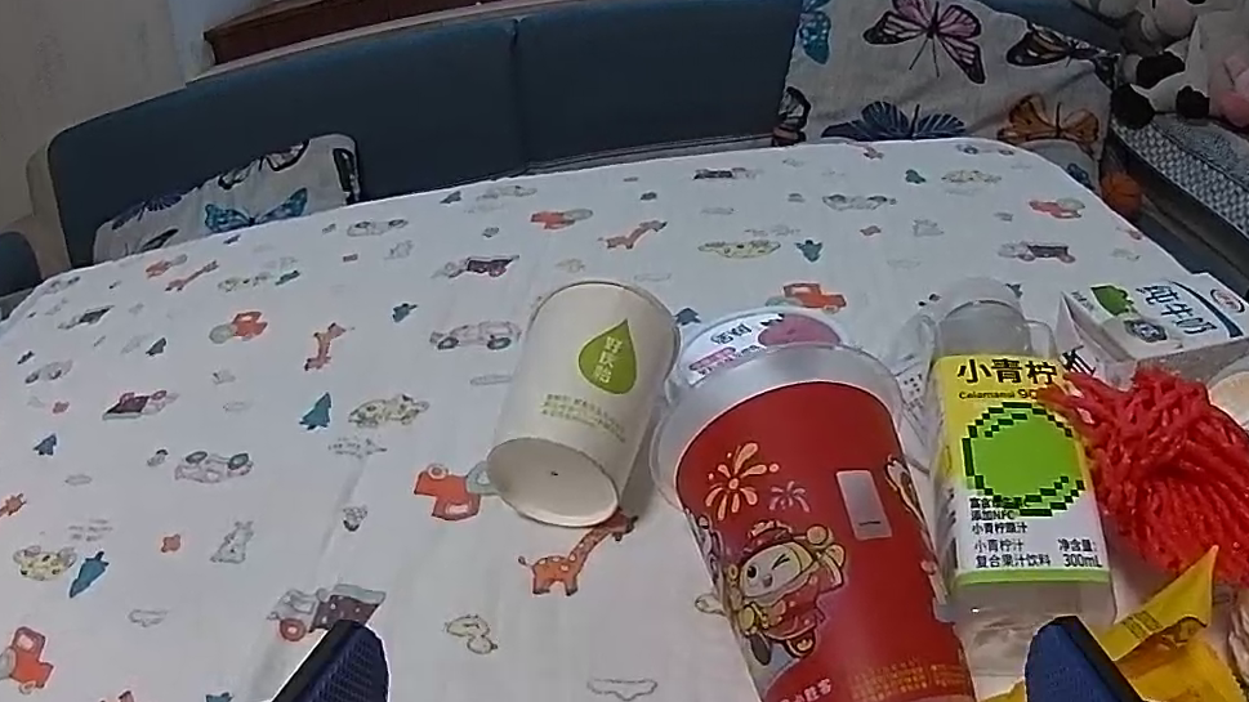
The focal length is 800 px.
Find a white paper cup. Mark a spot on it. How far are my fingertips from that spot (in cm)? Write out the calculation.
Where the fingertips would meet: pixel (698, 610), depth ≈ 13.1 cm
White paper cup: pixel (598, 349), depth ≈ 30.6 cm
Forward = object depth - fingertip depth = 30.6 - 13.1 = 17.5 cm
Right of the fingertips ≈ -3.9 cm
Down from the fingertips ≈ -5.6 cm
Straight-line distance = √(forward² + right² + down²) = √(17.5² + (-3.9)² + (-5.6)²) = 18.8 cm
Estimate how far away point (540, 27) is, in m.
1.241
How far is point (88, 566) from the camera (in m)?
0.301
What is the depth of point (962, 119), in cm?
120.1
